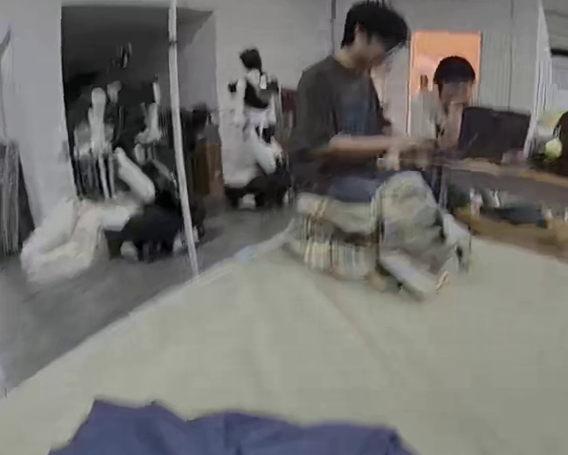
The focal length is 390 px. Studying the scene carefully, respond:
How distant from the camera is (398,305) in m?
0.557

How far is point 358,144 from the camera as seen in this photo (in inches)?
56.00

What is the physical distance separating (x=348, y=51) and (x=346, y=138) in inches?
15.05

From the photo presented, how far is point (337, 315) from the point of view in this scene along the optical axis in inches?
21.14

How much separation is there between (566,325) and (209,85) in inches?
188.99

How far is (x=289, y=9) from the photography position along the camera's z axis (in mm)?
5283

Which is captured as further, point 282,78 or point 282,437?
point 282,78

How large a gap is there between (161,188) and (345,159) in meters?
1.600

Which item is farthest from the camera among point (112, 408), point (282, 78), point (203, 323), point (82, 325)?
point (282, 78)

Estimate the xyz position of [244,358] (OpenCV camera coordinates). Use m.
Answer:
(-0.052, 0.156, 0.454)

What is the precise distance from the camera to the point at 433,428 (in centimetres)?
31.2

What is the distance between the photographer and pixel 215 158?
473.5cm

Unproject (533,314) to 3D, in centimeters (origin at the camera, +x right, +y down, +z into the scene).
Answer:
(39.6, 12.0, 51.6)

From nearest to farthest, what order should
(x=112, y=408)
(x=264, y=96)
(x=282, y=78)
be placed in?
(x=112, y=408) < (x=264, y=96) < (x=282, y=78)

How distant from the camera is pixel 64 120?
3.186 meters

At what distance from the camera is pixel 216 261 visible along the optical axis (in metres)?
2.491

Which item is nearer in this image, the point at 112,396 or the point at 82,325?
the point at 112,396

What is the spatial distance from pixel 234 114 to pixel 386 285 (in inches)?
131.26

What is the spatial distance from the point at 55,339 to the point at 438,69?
92.56 inches

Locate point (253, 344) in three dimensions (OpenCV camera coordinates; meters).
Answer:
(-0.041, 0.147, 0.480)

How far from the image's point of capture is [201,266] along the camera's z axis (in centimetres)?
242.6

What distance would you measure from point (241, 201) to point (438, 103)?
7.460ft

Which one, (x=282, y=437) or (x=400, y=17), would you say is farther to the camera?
(x=400, y=17)
